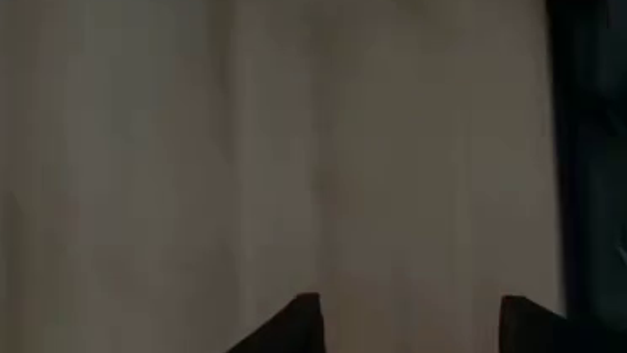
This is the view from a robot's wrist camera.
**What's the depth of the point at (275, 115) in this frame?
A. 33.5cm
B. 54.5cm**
A

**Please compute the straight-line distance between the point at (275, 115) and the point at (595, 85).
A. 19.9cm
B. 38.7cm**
A

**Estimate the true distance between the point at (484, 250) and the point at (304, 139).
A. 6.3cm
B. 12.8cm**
B

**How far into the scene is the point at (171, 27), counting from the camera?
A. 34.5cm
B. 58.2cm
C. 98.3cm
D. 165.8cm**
A

